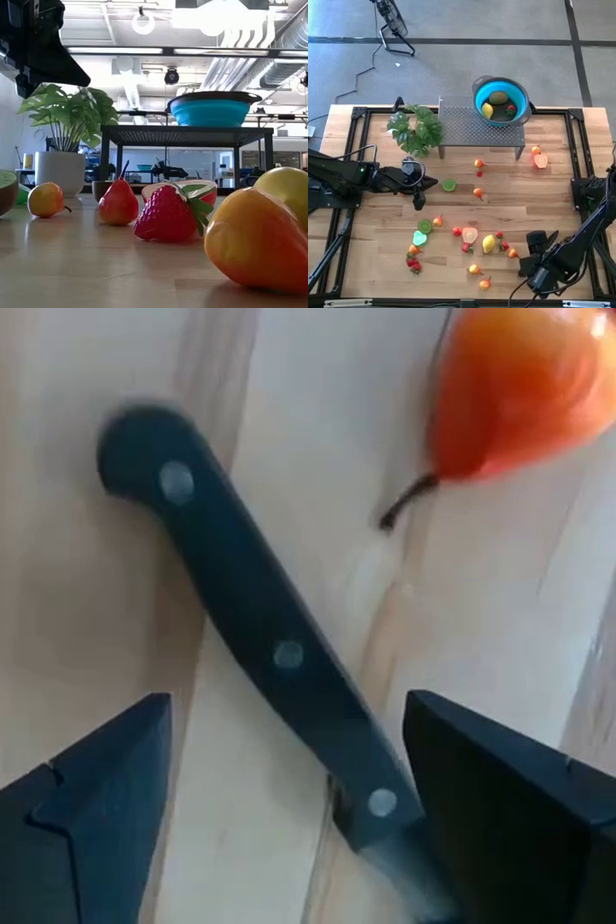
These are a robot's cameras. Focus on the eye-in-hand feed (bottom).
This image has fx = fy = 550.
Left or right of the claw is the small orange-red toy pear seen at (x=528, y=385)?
right
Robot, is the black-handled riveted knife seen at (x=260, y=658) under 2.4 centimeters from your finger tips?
Yes.
